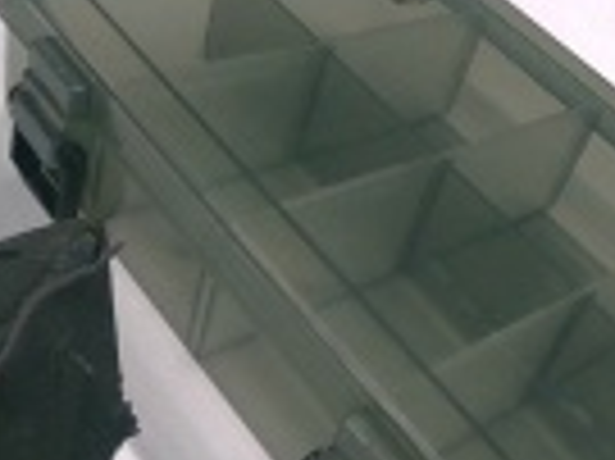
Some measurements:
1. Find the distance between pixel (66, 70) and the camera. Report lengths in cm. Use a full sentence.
Pixel (66, 70) sits 22.9 cm from the camera.
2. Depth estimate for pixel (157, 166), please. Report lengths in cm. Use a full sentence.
In this image, the depth of pixel (157, 166) is roughly 21.2 cm.
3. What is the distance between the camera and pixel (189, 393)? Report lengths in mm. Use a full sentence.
Pixel (189, 393) is at a depth of 222 mm.
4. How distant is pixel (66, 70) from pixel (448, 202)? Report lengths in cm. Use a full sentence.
Pixel (448, 202) and pixel (66, 70) sit about 9.4 cm from each other.
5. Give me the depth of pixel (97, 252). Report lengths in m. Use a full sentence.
The distance between the lens and pixel (97, 252) is 0.093 m.
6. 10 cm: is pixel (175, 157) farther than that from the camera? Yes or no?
Yes.
